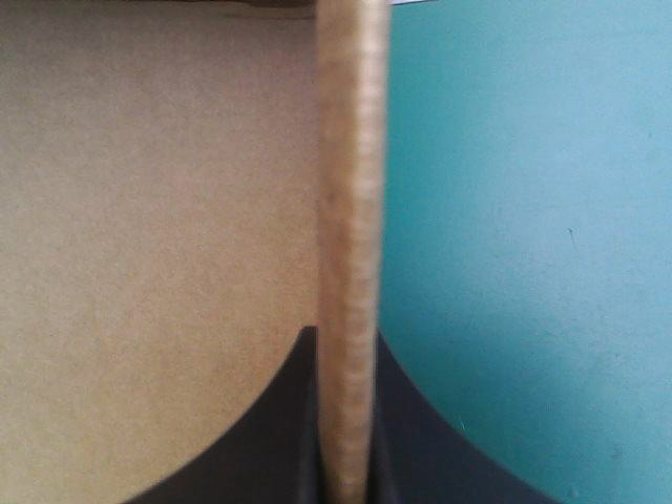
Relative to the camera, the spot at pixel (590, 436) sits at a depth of 0.33m.
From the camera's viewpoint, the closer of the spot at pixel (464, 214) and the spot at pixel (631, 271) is the spot at pixel (631, 271).
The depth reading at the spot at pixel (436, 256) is 0.41m.
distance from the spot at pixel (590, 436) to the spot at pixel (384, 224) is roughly 0.21m
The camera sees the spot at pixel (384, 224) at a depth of 0.44m.
